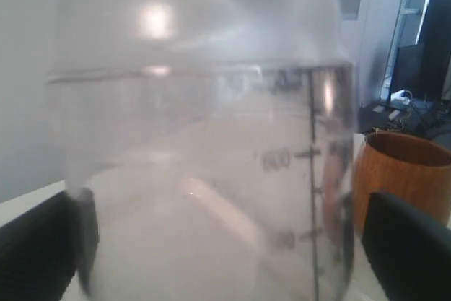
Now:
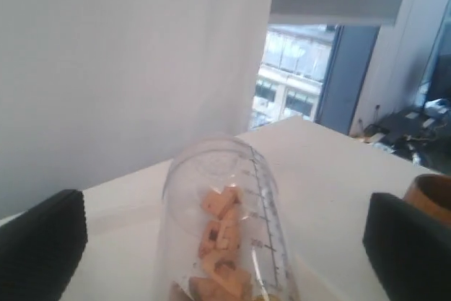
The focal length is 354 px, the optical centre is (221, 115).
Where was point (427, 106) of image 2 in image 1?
[392, 98]
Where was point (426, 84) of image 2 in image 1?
[389, 77]
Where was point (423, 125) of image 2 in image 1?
[390, 117]
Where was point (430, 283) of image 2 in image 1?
on the gripper
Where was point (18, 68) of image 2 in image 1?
out of view
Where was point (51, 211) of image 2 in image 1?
on the gripper
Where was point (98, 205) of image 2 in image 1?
hidden
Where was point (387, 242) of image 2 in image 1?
on the gripper
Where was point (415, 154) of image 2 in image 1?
hidden
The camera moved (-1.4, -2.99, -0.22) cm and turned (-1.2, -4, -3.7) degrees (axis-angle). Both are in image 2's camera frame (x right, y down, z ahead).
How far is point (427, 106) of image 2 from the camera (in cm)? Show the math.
Same point in image 1: (392, 98)
Lens distortion: small
With the camera's turn undone = (392, 98) rotated by (1.2, 4, 3.7) degrees = (425, 102)
Parallax in y = 102 - 106 = -4 px, too small to triangulate
Estimated depth ≈ 257.6 cm
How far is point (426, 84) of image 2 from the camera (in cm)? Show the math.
Same point in image 1: (389, 77)
Lens distortion: small
With the camera's turn undone = (389, 77) rotated by (1.2, 4, 3.7) degrees = (423, 80)
Parallax in y = 80 - 84 = -4 px, too small to triangulate
Estimated depth ≈ 257.5 cm
